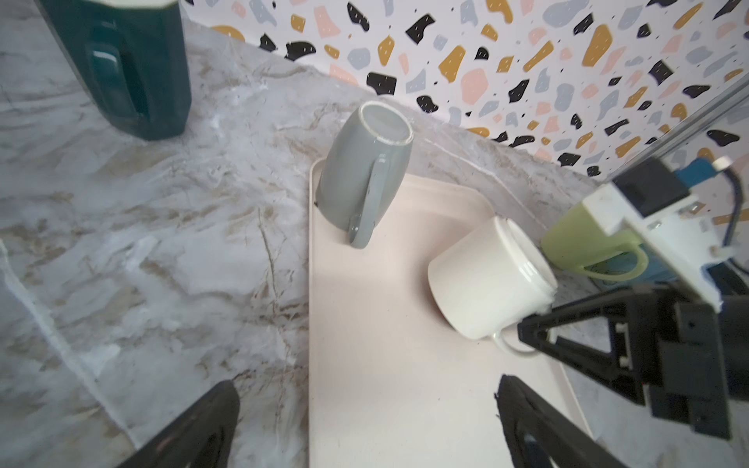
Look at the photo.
Input: Which vertical rule-of-thirds line is the white mug nearer to: right or left?
Output: right
Input: Counting pixel columns from the left edge, does the white mug come before the middle column?
Output: no
